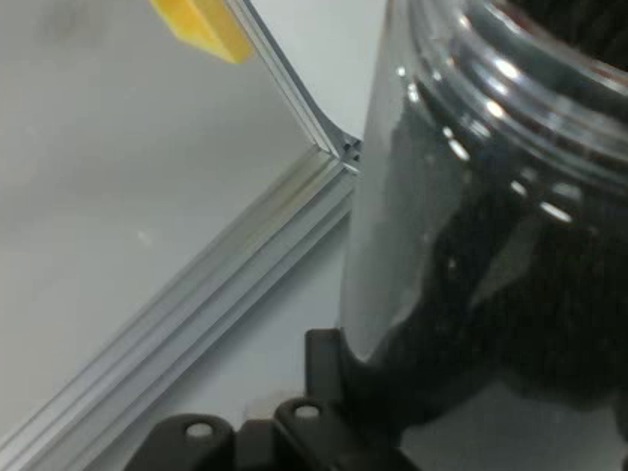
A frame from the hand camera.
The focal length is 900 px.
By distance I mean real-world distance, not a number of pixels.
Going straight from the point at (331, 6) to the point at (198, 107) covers 668 mm.
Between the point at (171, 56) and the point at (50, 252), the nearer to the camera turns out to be the point at (50, 252).
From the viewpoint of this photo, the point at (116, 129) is 1228 mm away.
